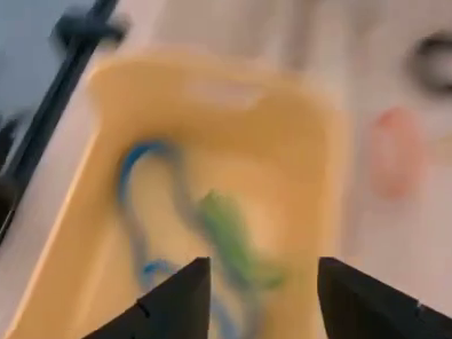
**Find: distance between gripper tips and the orange-yellow bin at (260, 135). [cm] Round it. Say it as you would aloud.**
Fifteen centimetres.

